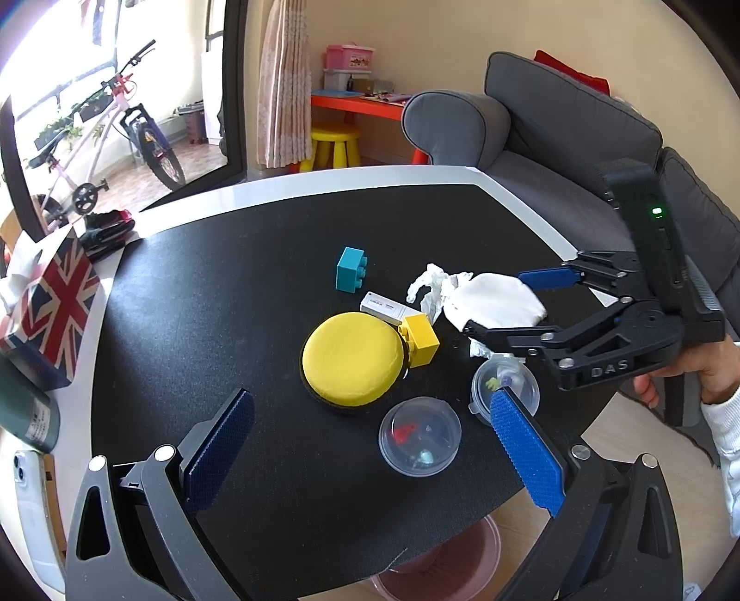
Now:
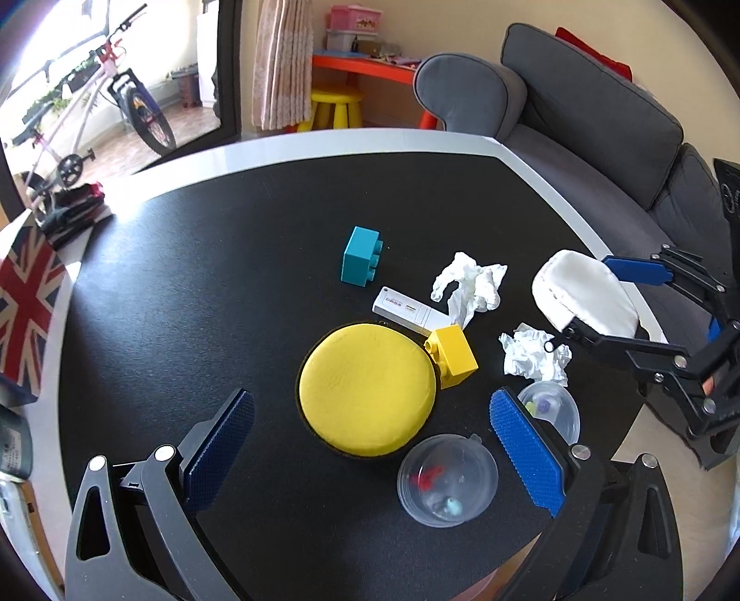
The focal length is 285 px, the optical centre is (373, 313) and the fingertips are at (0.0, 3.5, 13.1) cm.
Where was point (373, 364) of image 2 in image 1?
[355, 338]
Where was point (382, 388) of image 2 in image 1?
[361, 354]
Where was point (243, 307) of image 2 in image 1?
[259, 308]
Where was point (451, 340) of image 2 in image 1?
[418, 325]
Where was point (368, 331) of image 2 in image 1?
[352, 316]
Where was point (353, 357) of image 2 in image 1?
[341, 333]
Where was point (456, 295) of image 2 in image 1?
[427, 297]
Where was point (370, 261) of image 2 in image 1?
[357, 272]
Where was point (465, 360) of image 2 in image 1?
[429, 339]
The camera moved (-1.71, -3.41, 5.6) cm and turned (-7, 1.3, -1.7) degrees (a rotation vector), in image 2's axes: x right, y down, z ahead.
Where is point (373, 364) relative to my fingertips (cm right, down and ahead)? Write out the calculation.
In image 1: (355, 338)
Lens distortion: small
Corrected for the turn = (355, 338) rotated by (7, -1.3, 1.7) degrees = (348, 302)
Shift in y = 302 - 364 = -62 px
Pixels from centre = 302 - 313 = -11 px
Depth = (focal length * move down - pixels from centre * move ahead) / shift = (285 * (-3.41) - (-11) * 5.6) / (-62) = (-971.85 - (-61.6)) / (-62) = -910.25 / (-62) = 14.7 cm
Right of the camera = (x - centre x) * depth / focal length = (373 - 373) * 14.7 / 285 = 0.0 cm
Down from the camera = (y - centre y) * depth / focal length = (364 - 313) * 14.7 / 285 = 2.6 cm
Offset = (right, down, depth) - fingertips = (0.0, 2.6, 14.7) - (0.0, 3.5, 13.1) = (0.0, -0.9, 1.6) cm
Would closing now pinch that exact spot? no
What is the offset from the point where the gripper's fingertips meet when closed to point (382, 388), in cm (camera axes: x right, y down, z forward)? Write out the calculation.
In image 1: (361, 354)
Lens distortion: small
Corrected for the turn = (361, 354) rotated by (7, -1.3, 1.7) degrees = (354, 318)
Shift in y = 318 - 388 = -70 px
Pixels from centre = 318 - 313 = 5 px
Depth = (focal length * move down - pixels from centre * move ahead) / shift = (285 * (-3.41) - 5 * 5.6) / (-70) = (-971.85 - 28) / (-70) = -999.85 / (-70) = 14.3 cm
Right of the camera = (x - centre x) * depth / focal length = (382 - 373) * 14.3 / 285 = 0.5 cm
Down from the camera = (y - centre y) * depth / focal length = (388 - 313) * 14.3 / 285 = 3.8 cm
Offset = (right, down, depth) - fingertips = (0.5, 3.8, 14.3) - (0.0, 3.5, 13.1) = (0.5, 0.3, 1.2) cm
Would closing now pinch that exact spot? maybe
